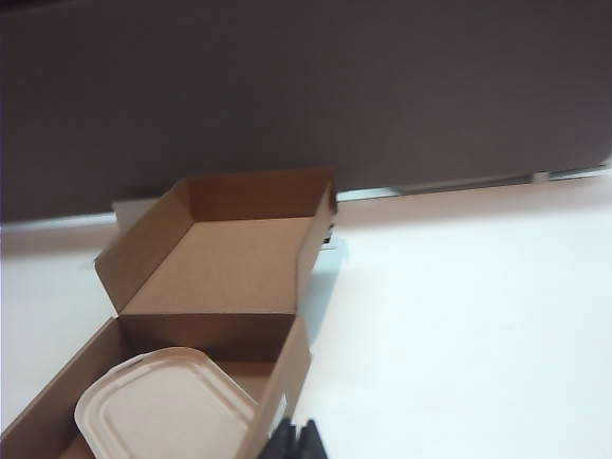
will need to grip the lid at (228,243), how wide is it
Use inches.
I'd estimate 8.6 in.
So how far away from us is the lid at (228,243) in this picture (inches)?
The camera is 23.0 in from the lid at (228,243).
